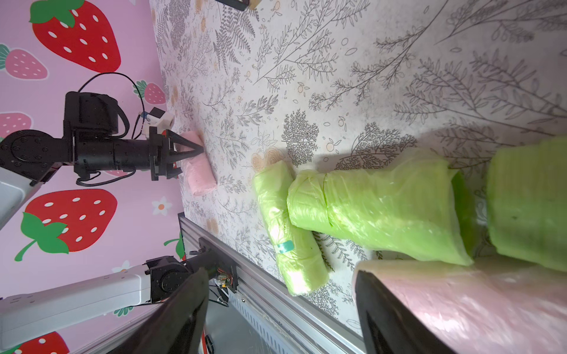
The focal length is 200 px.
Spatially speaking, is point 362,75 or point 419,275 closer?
point 419,275

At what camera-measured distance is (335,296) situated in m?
0.238

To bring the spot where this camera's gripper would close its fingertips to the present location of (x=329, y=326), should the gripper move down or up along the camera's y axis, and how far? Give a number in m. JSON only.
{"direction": "down", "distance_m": 0.133}

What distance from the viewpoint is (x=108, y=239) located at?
60.2 cm

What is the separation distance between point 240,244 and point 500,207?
379 millimetres

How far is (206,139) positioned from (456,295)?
1.457ft

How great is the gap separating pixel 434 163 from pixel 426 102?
0.052 metres

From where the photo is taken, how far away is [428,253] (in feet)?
0.393

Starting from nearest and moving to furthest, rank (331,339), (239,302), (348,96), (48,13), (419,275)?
(419,275), (348,96), (331,339), (239,302), (48,13)

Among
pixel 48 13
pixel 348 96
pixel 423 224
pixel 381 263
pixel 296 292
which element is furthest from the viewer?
pixel 48 13

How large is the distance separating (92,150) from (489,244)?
1.606 ft

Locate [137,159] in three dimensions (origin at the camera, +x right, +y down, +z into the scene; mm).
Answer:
(-254, -24, 355)

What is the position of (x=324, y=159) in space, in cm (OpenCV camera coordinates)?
(4.9, -1.4, 21.9)

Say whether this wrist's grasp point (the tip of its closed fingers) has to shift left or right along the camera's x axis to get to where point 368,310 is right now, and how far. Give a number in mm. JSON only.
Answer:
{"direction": "right", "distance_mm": 38}

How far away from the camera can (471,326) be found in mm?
110

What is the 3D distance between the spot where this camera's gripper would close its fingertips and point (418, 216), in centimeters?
8.6

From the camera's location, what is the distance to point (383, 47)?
0.158 meters

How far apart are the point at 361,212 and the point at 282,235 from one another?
109mm

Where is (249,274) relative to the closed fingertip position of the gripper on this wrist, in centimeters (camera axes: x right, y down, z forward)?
(-6.1, 13.7, 30.0)

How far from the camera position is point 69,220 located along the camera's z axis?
0.545 meters

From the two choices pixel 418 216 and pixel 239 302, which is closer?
pixel 418 216

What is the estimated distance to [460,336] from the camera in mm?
114

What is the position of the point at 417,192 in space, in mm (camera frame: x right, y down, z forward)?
(80, 10, 116)

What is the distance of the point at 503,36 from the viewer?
0.113 metres

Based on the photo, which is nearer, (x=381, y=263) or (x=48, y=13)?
(x=381, y=263)

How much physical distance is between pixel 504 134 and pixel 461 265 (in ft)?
0.256

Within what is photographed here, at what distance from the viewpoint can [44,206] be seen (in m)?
0.514
